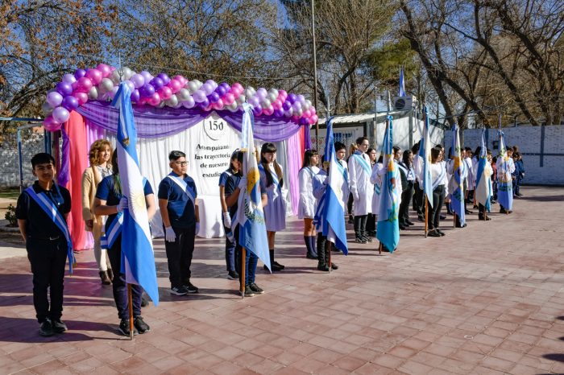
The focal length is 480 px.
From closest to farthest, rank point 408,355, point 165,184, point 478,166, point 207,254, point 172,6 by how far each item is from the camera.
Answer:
point 408,355 < point 165,184 < point 207,254 < point 478,166 < point 172,6

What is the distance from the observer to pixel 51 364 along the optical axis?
3889mm

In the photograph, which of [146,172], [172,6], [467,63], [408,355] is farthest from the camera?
[467,63]

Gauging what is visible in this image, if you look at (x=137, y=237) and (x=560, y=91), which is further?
(x=560, y=91)

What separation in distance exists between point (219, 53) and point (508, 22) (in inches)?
521

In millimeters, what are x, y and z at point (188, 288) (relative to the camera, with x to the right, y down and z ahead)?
(-1128, 1215, 5824)

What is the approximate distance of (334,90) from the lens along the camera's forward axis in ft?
85.3

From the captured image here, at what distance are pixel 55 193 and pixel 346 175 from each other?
13.0 ft

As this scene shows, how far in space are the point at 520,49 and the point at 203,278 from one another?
24.8 metres

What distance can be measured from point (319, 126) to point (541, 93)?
40.6 feet

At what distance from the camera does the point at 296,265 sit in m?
7.18

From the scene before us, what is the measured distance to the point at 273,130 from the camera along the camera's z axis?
38.4 ft

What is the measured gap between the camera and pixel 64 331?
4.61 meters

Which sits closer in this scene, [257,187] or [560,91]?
[257,187]

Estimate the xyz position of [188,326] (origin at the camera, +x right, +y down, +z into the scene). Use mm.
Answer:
(-917, 1358, 4734)

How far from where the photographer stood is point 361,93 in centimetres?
2564

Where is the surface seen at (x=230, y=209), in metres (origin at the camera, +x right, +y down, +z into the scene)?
(-0.68, 0.29, 6.34)

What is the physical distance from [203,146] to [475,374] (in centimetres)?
795

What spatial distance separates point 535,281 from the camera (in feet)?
19.9

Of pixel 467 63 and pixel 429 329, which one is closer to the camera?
pixel 429 329

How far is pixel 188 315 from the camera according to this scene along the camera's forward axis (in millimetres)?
5043

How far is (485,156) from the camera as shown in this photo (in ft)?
38.1

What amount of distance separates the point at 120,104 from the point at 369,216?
6609mm
